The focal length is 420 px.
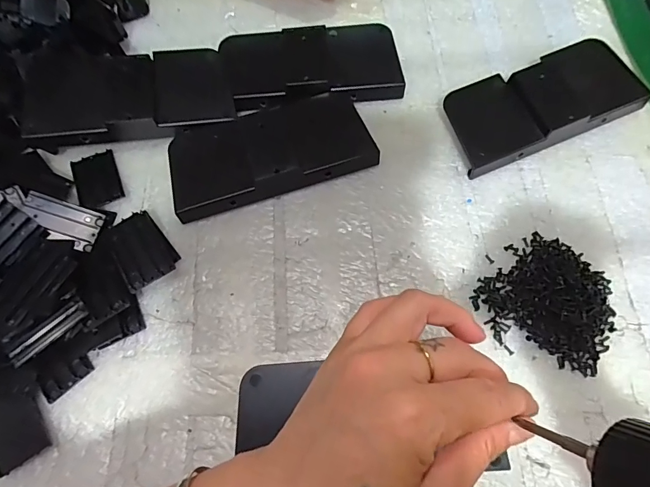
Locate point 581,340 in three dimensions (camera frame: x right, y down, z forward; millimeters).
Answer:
(178, 67, 289)

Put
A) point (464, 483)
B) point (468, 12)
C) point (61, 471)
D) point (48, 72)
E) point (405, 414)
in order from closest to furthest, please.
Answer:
point (405, 414) < point (464, 483) < point (61, 471) < point (48, 72) < point (468, 12)

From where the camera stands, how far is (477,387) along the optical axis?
168 millimetres

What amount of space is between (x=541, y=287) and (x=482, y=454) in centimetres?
16.8

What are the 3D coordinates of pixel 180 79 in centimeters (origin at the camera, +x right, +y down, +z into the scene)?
(-12.4, -14.0, 35.5)

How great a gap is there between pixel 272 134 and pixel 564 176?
0.785 ft

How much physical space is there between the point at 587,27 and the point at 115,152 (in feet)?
1.478

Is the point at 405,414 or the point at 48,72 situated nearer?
the point at 405,414

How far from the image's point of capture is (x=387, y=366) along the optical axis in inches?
6.59

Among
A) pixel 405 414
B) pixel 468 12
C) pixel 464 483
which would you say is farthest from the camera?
pixel 468 12

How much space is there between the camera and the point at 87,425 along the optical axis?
11.25 inches

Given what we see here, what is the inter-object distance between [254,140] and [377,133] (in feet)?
0.348

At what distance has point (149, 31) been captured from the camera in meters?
0.414

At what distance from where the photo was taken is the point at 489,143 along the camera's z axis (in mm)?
333

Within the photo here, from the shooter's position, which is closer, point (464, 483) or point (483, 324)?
point (464, 483)

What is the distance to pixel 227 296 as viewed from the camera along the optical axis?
315mm

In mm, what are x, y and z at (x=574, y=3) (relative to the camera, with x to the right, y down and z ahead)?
(244, -235, 407)

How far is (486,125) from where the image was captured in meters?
0.337

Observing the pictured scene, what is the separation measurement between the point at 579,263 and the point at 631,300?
45 millimetres

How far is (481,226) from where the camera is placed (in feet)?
1.082

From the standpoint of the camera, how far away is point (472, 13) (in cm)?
40.9

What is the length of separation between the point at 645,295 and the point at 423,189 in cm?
17.9

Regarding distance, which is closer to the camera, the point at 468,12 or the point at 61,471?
the point at 61,471
